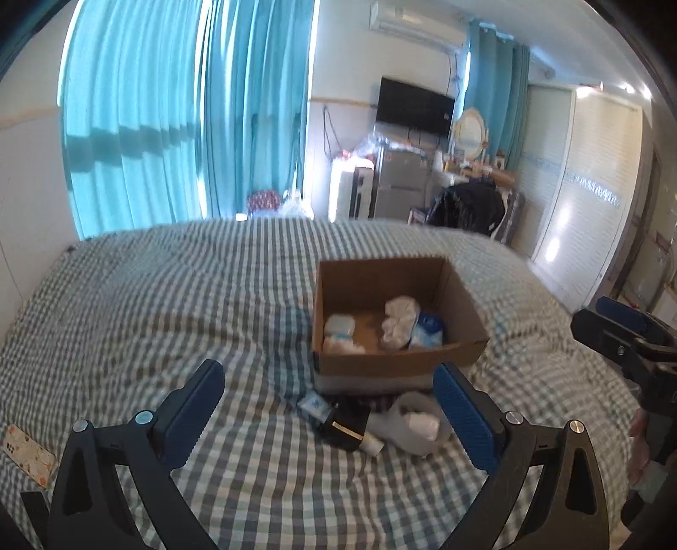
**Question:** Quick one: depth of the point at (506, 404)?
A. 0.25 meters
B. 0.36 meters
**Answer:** A

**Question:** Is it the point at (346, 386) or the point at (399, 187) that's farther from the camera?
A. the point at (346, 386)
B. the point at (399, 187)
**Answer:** B

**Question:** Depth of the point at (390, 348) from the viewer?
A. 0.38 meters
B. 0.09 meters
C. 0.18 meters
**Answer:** A

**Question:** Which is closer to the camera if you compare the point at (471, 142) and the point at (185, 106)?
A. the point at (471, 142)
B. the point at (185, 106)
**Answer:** B

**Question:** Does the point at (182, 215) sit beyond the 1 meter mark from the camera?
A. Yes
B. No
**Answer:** A

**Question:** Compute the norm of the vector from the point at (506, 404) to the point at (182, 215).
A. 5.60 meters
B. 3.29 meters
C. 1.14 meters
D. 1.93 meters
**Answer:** D

